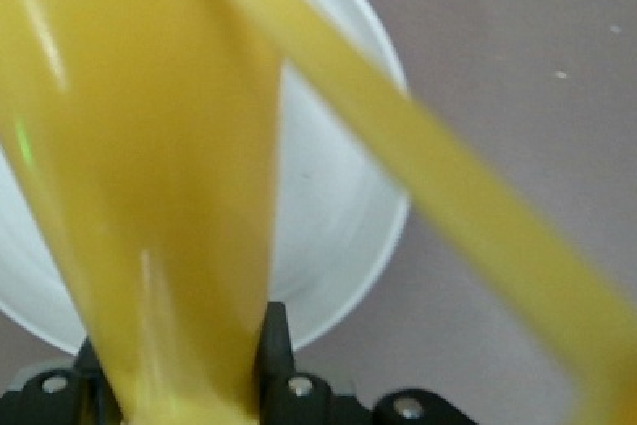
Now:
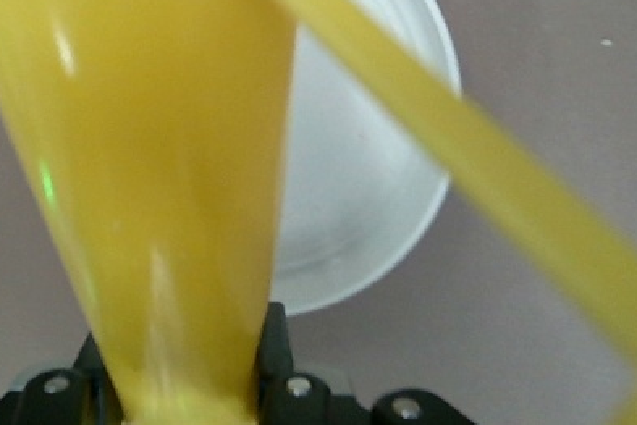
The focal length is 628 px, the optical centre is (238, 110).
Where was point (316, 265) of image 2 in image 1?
hidden
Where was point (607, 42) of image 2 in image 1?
[561, 74]
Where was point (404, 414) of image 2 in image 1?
on the gripper
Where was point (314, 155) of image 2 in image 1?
hidden
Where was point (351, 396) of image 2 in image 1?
on the gripper
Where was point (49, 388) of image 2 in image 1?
on the gripper
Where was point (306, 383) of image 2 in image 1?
on the gripper
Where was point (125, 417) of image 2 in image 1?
on the gripper
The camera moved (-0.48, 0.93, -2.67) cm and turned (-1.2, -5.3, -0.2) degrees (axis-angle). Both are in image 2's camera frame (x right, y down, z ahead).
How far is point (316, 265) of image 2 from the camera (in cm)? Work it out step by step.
In image 1: hidden, so can't triangulate
Depth by eye ≈ 29.3 cm
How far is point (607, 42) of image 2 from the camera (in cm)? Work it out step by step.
In image 1: (561, 74)
Lens distortion: small
Corrected for the turn = (561, 74) rotated by (1.2, 5.3, 0.2) degrees = (639, 60)
Shift in x = 639 - 607 = 32 px
Pixels from centre = 639 - 238 = 401 px
Depth = (focal length * move right - pixels from centre * move ahead) / shift = (628 * (-0.48) - 401 * (-2.67)) / 32 = (-301.44 - (-1070.67)) / 32 = 769.23 / 32 = 24.0 cm
